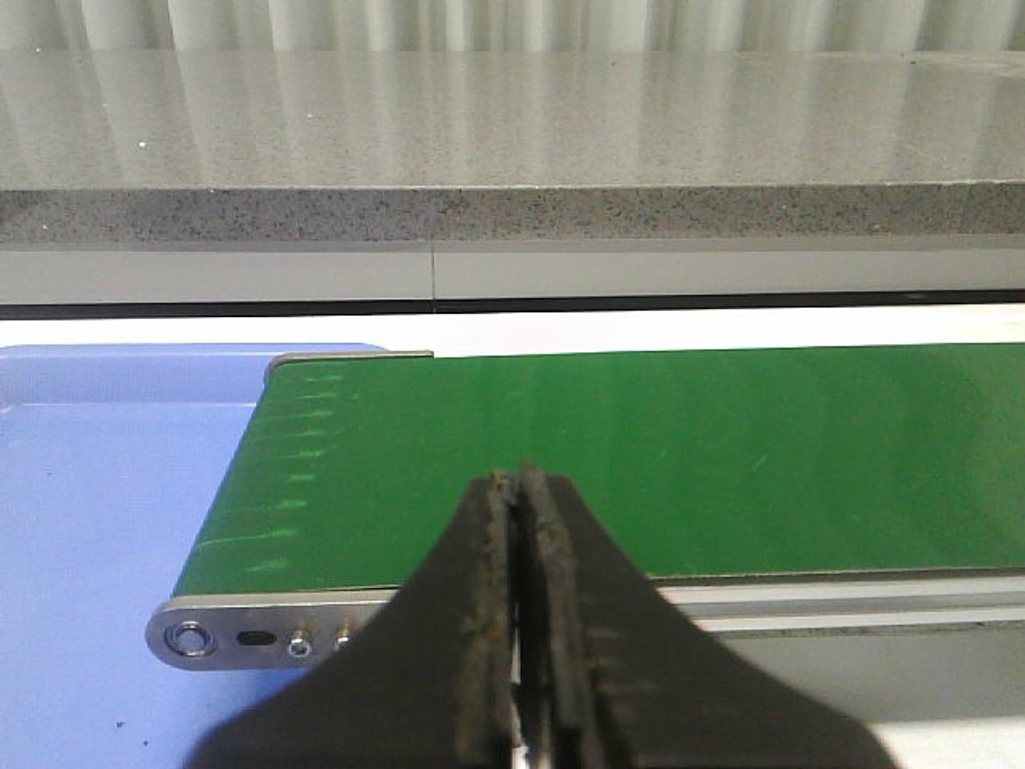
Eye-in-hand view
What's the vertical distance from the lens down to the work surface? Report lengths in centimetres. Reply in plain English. The camera is at 24.8 centimetres.
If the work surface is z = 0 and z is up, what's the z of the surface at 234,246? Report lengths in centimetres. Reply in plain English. It's 4.7 centimetres up.
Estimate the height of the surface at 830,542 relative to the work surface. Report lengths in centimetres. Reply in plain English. It's 6.0 centimetres up.
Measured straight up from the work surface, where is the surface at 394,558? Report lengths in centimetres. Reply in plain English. It's 6.2 centimetres up.
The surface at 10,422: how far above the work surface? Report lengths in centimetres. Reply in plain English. Its height is 0.0 centimetres.
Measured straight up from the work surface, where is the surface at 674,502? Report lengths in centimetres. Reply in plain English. It's 6.1 centimetres up.
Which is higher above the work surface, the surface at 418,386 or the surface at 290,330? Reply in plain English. It's the surface at 418,386.
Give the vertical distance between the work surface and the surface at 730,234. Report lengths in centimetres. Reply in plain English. Its height is 4.4 centimetres.
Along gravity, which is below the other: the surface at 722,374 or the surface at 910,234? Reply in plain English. It's the surface at 910,234.
